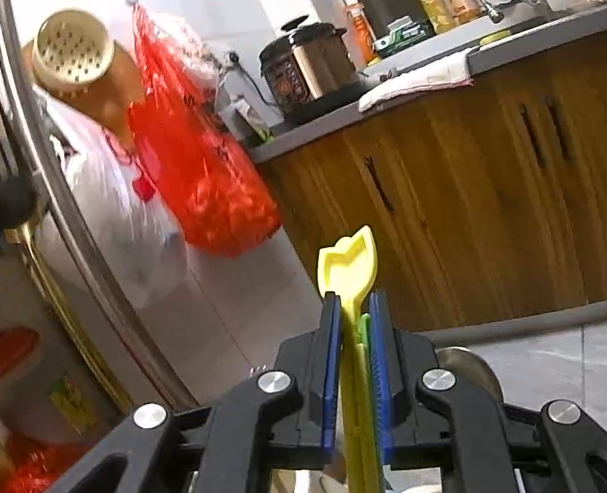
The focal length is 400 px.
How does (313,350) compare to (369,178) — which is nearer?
(313,350)

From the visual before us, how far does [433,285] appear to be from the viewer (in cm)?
106.4

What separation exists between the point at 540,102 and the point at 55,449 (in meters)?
1.095

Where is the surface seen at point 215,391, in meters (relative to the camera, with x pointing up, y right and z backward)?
(-0.362, -0.224, -0.937)

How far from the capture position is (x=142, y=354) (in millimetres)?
463

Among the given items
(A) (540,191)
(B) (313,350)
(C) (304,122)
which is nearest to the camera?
(B) (313,350)

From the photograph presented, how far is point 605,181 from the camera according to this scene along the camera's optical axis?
27.05 inches

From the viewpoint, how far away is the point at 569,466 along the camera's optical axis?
1.93 inches

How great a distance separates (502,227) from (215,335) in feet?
2.470

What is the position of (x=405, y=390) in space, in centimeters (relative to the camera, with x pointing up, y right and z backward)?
(-3.1, 2.1, -7.9)

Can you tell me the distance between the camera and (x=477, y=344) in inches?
43.11

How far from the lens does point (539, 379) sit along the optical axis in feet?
2.804

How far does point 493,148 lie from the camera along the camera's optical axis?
2.620ft

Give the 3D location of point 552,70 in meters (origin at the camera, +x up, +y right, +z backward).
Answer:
(0.356, 0.505, -0.644)

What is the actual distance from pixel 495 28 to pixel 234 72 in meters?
0.881

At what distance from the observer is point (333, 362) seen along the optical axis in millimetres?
90

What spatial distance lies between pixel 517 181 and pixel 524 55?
11.47 inches

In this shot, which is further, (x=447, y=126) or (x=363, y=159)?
(x=363, y=159)

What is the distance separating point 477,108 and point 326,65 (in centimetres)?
48.8

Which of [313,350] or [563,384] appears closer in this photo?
[313,350]

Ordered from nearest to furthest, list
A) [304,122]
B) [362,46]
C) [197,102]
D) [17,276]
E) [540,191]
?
[17,276]
[540,191]
[197,102]
[304,122]
[362,46]

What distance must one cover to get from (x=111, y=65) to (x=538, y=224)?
1103 millimetres

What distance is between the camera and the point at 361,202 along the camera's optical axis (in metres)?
1.047
